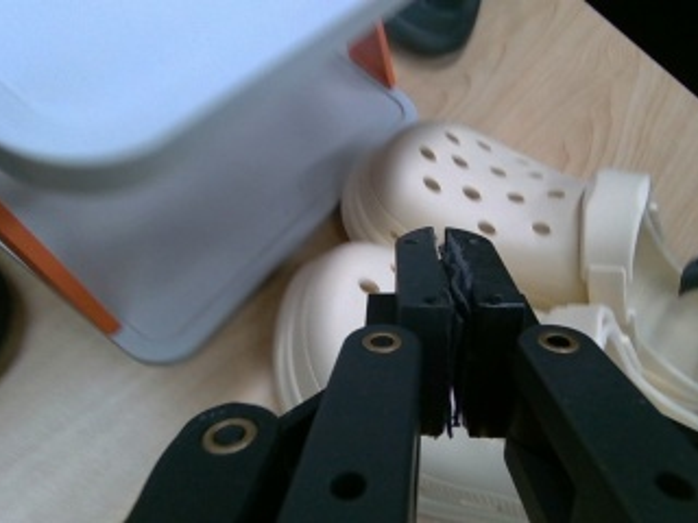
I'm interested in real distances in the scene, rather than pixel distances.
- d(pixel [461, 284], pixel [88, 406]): 20.5 cm
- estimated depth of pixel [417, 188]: 24.2 cm
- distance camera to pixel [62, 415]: 22.2 cm
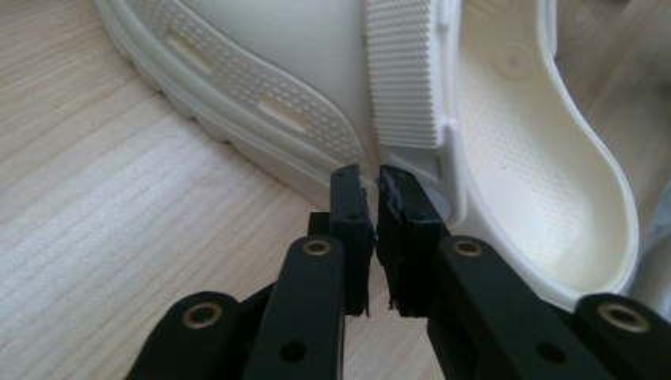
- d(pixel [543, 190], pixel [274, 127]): 11.8 cm
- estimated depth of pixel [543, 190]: 14.9 cm
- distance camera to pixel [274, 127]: 12.0 cm
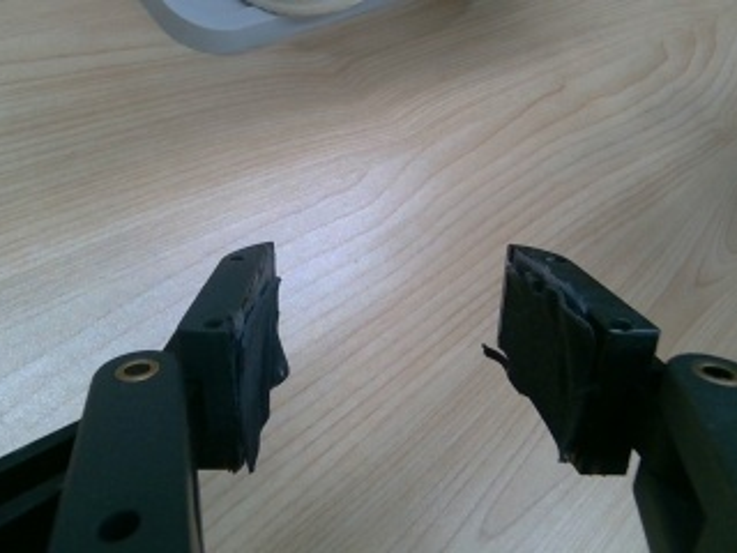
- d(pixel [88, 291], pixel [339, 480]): 9.4 cm
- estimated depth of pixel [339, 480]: 15.2 cm
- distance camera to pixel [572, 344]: 8.2 cm
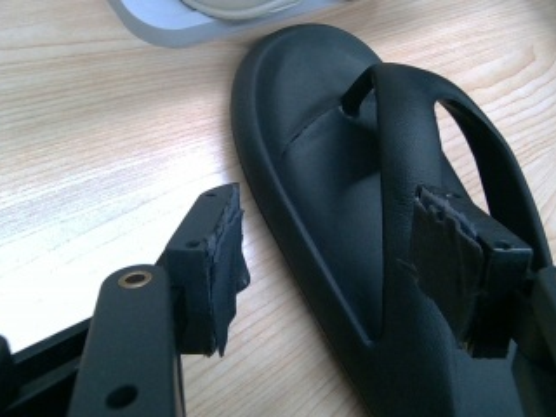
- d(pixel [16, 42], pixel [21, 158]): 5.9 cm
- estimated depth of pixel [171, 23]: 19.2 cm
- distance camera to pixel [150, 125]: 17.9 cm
